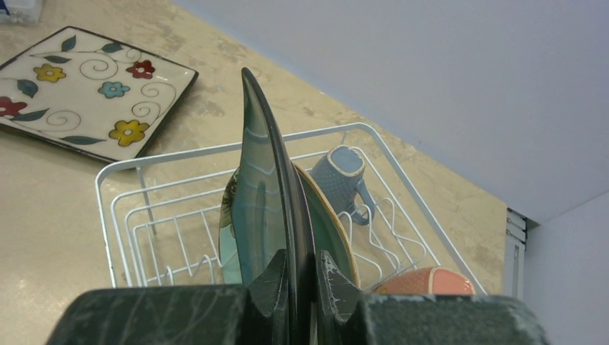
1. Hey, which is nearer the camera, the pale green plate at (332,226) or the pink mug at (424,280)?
Pretty sure it's the pale green plate.
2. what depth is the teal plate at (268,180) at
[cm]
17.3 cm or so.
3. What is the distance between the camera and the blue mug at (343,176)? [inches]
Somewhere near 13.6 in.
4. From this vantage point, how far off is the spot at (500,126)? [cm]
I'd estimate 50.2 cm.
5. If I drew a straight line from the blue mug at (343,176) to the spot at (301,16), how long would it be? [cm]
My estimate is 34.5 cm.
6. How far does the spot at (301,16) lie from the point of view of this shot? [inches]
Close to 21.3 in.
